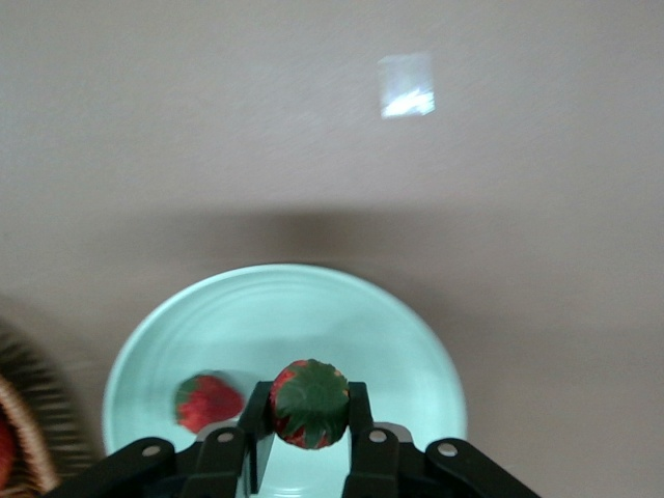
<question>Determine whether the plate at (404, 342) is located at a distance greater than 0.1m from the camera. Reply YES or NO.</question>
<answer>YES</answer>
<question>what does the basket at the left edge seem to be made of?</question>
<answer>woven wicker or something similar</answer>
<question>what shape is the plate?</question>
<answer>the plate is round.</answer>
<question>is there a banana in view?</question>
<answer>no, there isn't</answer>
